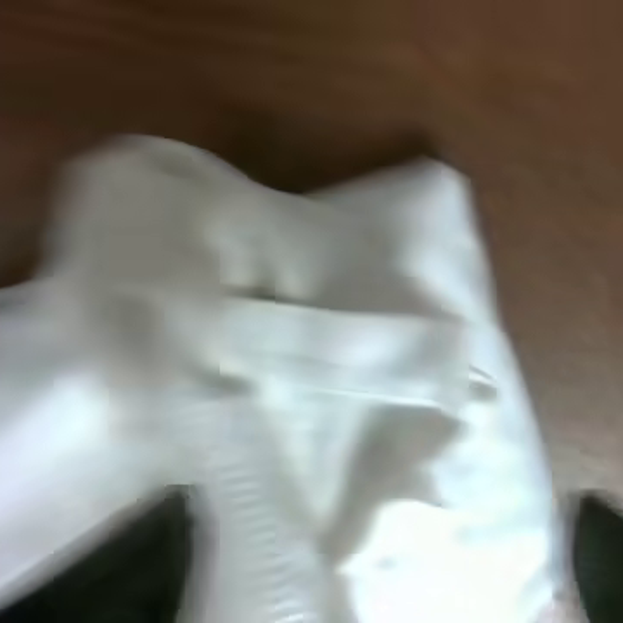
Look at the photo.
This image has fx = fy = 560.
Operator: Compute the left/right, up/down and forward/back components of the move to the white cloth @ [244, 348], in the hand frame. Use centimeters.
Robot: 3.4 centimeters left, 0.4 centimeters up and 5.2 centimeters forward
